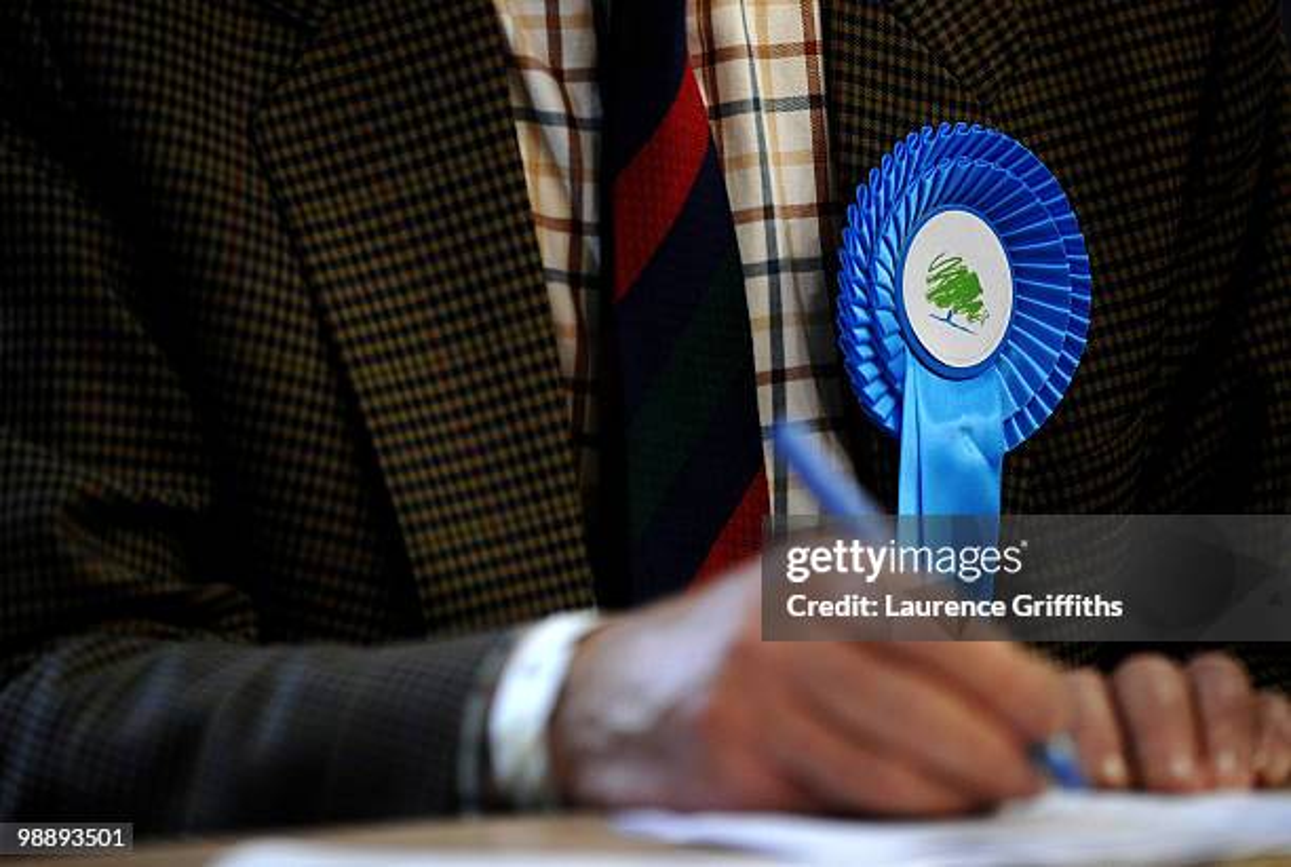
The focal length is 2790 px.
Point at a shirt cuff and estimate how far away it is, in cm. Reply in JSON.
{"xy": [532, 709], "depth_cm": 69.6}
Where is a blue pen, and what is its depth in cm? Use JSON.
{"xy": [861, 503], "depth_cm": 67.9}
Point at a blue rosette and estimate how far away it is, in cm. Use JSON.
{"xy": [960, 306], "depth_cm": 99.6}
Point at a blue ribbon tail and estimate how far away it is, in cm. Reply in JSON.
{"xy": [952, 465], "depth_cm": 98.7}
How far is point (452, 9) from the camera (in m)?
0.952
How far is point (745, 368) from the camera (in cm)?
96.4
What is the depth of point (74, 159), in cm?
92.8
